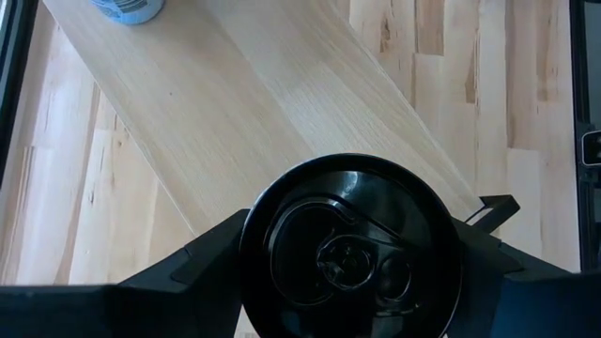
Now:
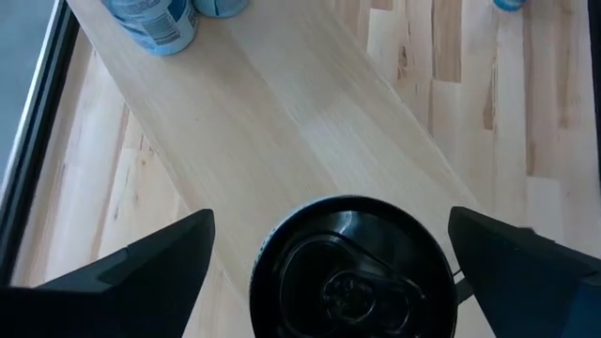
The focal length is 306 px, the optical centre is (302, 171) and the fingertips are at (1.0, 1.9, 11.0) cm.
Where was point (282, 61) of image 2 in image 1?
[258, 30]
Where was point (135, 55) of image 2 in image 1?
[99, 24]
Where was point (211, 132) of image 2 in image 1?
[185, 106]
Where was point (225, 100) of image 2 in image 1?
[199, 72]
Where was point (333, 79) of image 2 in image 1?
[313, 49]
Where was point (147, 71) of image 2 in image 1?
[114, 41]
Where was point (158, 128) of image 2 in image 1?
[128, 102]
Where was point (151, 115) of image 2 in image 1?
[120, 88]
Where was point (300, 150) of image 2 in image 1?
[279, 122]
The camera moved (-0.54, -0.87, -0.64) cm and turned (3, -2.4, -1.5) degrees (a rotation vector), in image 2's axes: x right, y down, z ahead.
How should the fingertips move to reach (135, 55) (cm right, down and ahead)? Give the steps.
Match in image 1: (99, 24)
Lens distortion: small
Without the rotation = (99, 24) rotated by (-3, 2.4, 1.5) degrees = (125, 42)
Shift in y = 42 - 55 = -13 px
Pixels from centre = 42 - 171 = -129 px
Depth = (focal length * move down - pixels from centre * move ahead) / shift = (306 * (-0.87) - (-129) * (-0.64)) / (-13) = (-266.22 - 82.56) / (-13) = -348.78 / (-13) = 26.8 cm
Right of the camera ~ -14.8 cm
Down from the camera ~ -10.3 cm
From the fingertips = (right, down, depth) - fingertips = (-14.8, -10.3, 26.8) - (1.0, 1.9, 11.0) = (-15.8, -12.2, 15.8) cm
Is that point where the fingertips would close? no
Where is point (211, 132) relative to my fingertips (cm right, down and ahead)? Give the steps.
Match in image 1: (185, 106)
Lens distortion: small, but the parallax is too slight for a reliable depth
Depth by eye ~ 24.8 cm
Right of the camera = (x - centre x) * depth / focal length = (211 - 302) * 24.8 / 306 = -7.4 cm
Down from the camera = (y - centre y) * depth / focal length = (132 - 171) * 24.8 / 306 = -3.2 cm
From the fingertips = (right, down, depth) - fingertips = (-7.4, -3.2, 24.8) - (1.0, 1.9, 11.0) = (-8.4, -5.1, 13.8) cm
Is that point where the fingertips would close? no
